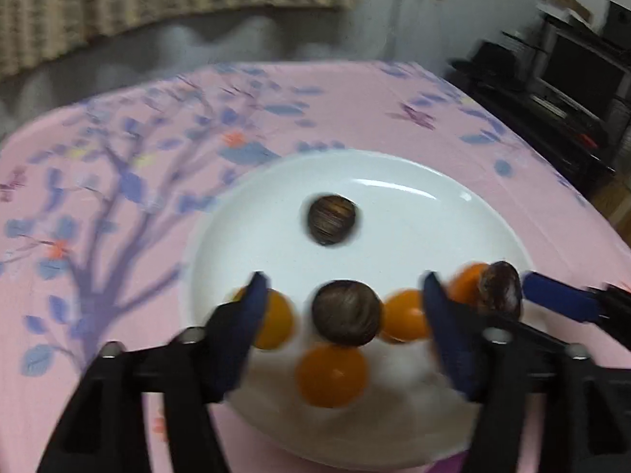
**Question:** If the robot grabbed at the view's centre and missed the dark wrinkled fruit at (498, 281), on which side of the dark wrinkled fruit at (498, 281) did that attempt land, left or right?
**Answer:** left

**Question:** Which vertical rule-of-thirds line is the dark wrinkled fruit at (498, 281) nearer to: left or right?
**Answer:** right

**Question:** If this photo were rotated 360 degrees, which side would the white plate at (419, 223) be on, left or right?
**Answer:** right

